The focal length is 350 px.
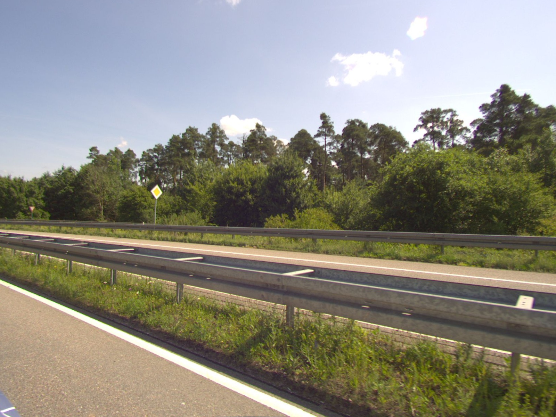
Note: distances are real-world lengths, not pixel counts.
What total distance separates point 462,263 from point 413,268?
137cm

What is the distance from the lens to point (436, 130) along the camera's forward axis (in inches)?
2058

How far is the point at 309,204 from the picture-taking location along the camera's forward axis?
33396mm

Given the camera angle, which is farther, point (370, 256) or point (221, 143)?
point (221, 143)

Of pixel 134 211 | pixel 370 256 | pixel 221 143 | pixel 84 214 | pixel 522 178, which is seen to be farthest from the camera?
pixel 221 143

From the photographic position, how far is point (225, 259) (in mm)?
10416

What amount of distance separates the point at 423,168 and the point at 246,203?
1707cm

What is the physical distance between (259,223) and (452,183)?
18.1 m

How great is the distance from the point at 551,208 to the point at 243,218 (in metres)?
25.4

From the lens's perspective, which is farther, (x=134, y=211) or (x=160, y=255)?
(x=134, y=211)

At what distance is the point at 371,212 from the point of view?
34757 millimetres

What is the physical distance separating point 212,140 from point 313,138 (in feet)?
77.7

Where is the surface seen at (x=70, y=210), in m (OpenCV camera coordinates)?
(-38.81, 0.40, 62.27)

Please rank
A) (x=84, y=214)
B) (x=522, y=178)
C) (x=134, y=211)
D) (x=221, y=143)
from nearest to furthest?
(x=522, y=178) < (x=134, y=211) < (x=84, y=214) < (x=221, y=143)

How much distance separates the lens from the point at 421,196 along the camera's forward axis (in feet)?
94.3

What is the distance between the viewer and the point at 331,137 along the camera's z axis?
60.4 m

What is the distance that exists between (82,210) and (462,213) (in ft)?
192

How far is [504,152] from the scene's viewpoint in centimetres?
3649

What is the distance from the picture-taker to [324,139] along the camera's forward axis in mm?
61173

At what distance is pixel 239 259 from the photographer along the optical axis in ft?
33.7

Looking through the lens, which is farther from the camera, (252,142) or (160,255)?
(252,142)

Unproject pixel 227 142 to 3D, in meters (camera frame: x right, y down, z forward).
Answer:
(-10.80, -13.65, 73.10)

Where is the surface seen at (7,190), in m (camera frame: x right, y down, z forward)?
(-47.80, -3.02, 58.07)
